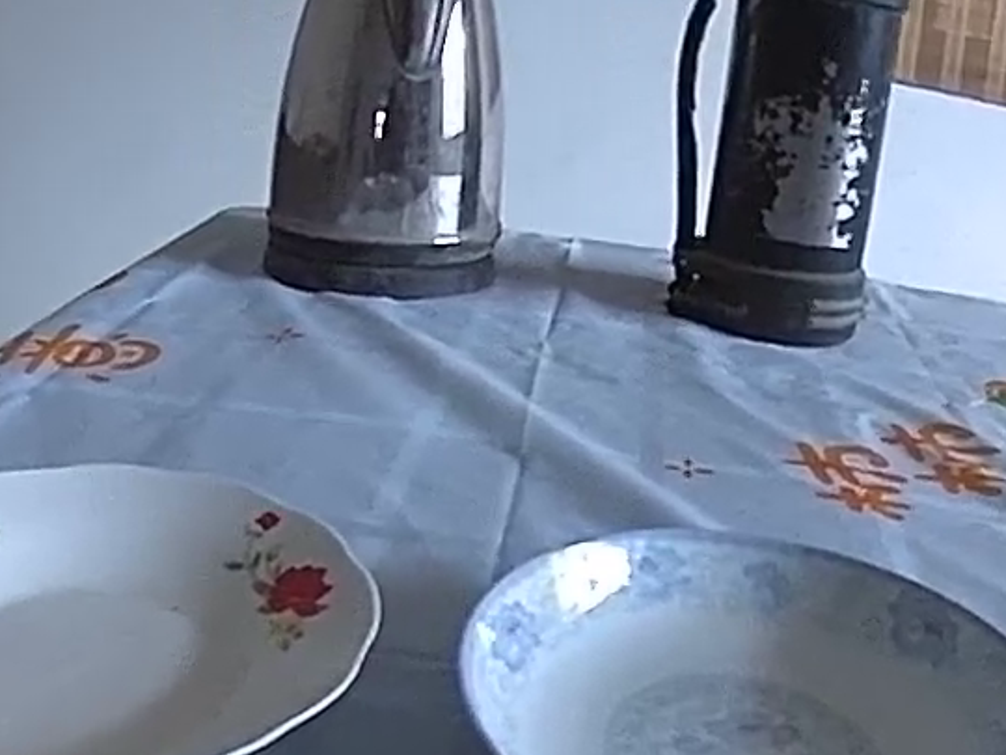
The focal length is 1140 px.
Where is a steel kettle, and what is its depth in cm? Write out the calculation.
Position in the image: (392, 105)
Opposite edges: (278, 104), (500, 104)
Size in pixels = 500 - 278 = 222 px
Physical size ≈ 14.4 cm
Distance = focal length × physical size / size in pixels = 1140 × 14.4 / 222 = 73.9 cm
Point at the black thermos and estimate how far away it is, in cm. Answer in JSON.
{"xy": [792, 86], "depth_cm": 63.9}
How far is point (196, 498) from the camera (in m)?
0.378
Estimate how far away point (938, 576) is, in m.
0.434
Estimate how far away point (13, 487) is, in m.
0.366
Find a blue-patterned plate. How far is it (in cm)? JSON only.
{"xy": [774, 720], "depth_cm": 33.2}
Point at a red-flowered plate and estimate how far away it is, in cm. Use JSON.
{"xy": [75, 627], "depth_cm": 33.8}
